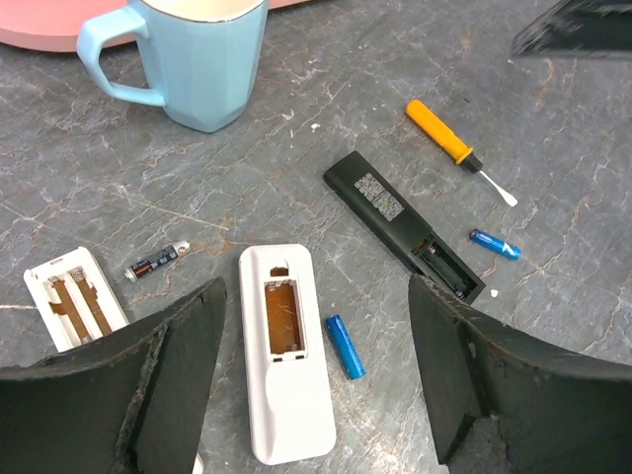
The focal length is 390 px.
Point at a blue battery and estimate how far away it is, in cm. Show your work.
Pixel: (352, 362)
Edge pixels: (331, 317), (359, 377)
Apparent span = sqrt((359 - 331)^2 + (377 - 317)^2) = 66 px
True span: about 4.2 cm
Depth = focal length * true span / apparent span = 390 * 4.2 / 66 = 24.8 cm
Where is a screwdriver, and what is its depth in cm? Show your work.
Pixel: (422, 116)
Edge pixels: (410, 101), (513, 206)
Apparent span = sqrt((513 - 410)^2 + (206 - 101)^2) = 147 px
True span: about 13.4 cm
Depth = focal length * true span / apparent span = 390 * 13.4 / 147 = 35.6 cm
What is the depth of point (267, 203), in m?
0.29
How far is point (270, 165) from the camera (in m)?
0.31
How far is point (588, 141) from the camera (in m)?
0.42
